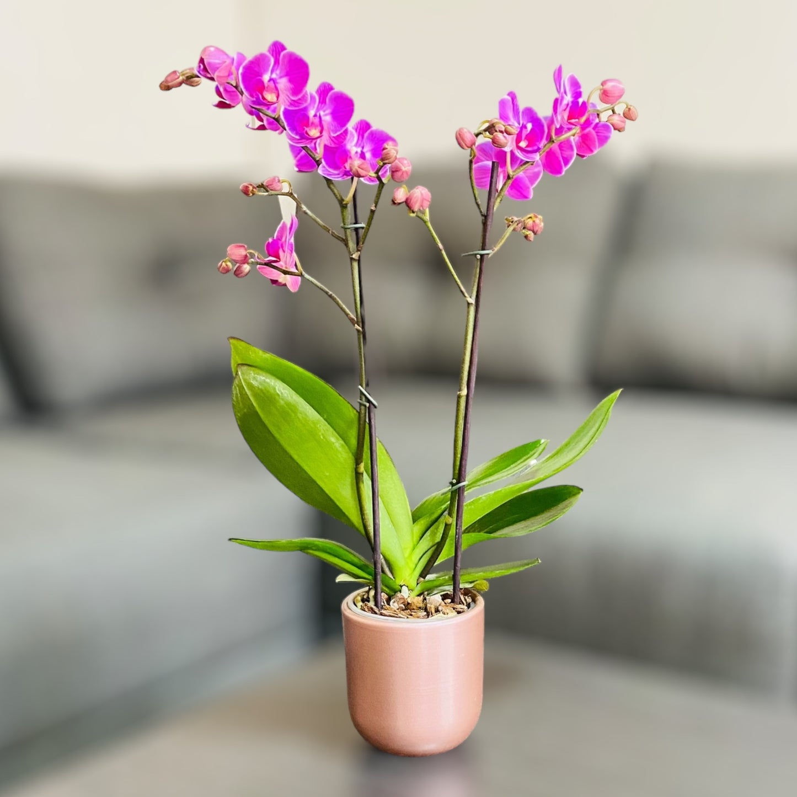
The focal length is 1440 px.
* **the dark purple stem at (x=472, y=372) - width:** 0.5 centimetres
* **width of the potted orchid plant:** 28.0 centimetres
* **required jaw opening for the pink ceramic pot:** 11.0 centimetres
* **the glossy green leaf at (x=340, y=426) span across:** 7.8 centimetres
* **far object the sofa cushion at (x=438, y=302) vs the pot rim:** The sofa cushion
* **depth at the potted orchid plant:** 109.7 centimetres
* **physical length of the pot rim:** 10.7 centimetres
